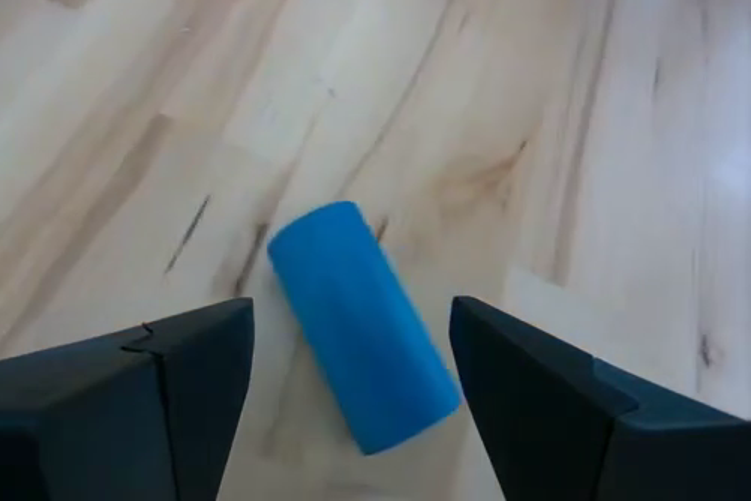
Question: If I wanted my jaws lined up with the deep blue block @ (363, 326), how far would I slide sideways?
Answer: right: 0.4 centimeters

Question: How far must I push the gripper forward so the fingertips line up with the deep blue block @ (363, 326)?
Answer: around 1.2 centimeters

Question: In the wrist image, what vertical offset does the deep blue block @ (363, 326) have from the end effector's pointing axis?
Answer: down: 0.9 centimeters

